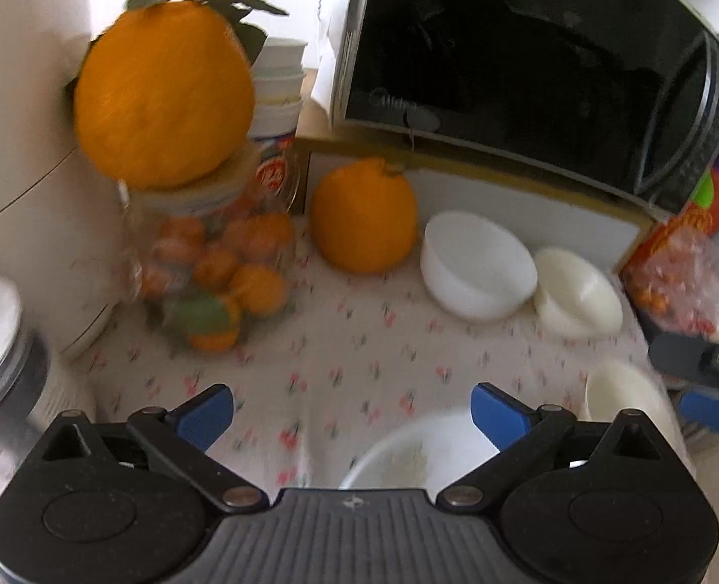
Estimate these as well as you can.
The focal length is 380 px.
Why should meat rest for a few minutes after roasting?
Resting helps the meat keep more of its juices when it is sliced.

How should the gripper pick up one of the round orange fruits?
Close the fingers gently around its sides, using just enough force to hold it without bruising the skin.

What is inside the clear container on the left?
Small orange fruits

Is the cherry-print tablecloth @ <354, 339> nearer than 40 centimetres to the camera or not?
Yes.

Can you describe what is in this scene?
A table covered with a pale cloth with a small red pattern holds large orange fruits, several white dishes and a clear container. A dark-screened appliance with a handle stands at the back, and colourful packaging is at the right. The black gripper with blue pads is visible along the bottom.

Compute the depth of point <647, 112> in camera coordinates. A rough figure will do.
27 centimetres.

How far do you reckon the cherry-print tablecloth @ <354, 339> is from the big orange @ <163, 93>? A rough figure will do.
21 centimetres.

